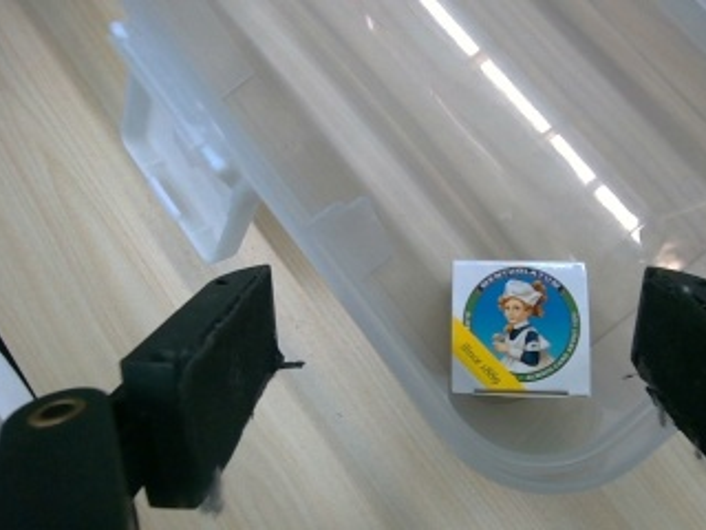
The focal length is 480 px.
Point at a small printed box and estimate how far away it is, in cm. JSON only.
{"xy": [519, 334], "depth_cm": 15.8}
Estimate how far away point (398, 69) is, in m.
0.246
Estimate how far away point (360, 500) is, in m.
0.216
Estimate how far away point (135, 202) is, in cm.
24.2
